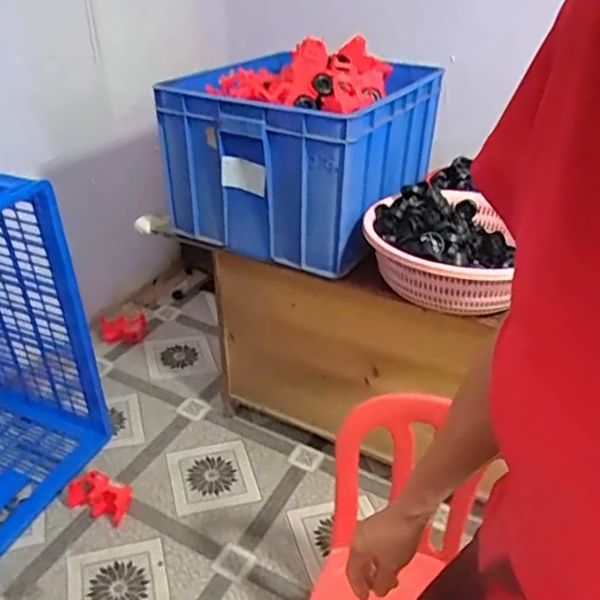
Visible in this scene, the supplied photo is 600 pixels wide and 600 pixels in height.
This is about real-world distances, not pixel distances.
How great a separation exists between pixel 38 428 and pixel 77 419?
0.380 feet

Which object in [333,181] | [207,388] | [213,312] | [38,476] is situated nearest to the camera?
[333,181]

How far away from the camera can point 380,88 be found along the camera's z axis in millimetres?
1378

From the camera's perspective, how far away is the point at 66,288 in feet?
4.760

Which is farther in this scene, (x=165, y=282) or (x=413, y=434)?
(x=165, y=282)

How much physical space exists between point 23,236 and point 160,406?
2.284 ft

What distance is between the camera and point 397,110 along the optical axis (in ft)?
4.079

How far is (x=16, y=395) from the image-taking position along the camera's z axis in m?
1.706

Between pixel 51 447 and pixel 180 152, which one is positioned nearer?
pixel 180 152

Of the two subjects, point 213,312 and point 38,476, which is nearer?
point 38,476

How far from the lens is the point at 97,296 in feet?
7.117

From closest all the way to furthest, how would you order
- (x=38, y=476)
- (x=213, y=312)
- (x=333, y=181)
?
(x=333, y=181)
(x=38, y=476)
(x=213, y=312)

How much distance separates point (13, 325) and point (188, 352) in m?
0.590

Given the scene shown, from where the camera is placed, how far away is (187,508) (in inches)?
58.64

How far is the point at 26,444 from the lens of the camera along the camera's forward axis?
163.0 centimetres

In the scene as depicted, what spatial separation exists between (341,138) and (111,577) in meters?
1.113

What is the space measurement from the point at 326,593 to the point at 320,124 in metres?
0.842

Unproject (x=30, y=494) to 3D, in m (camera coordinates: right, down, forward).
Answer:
(-0.707, 0.511, 1.503)

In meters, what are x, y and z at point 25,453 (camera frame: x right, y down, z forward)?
(-0.770, 0.429, 1.604)

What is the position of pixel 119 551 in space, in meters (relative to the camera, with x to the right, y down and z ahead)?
(-0.437, 0.610, 1.387)

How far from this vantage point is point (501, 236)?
1248 millimetres

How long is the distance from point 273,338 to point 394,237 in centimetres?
52.6

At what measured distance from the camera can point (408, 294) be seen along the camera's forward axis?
117.3cm
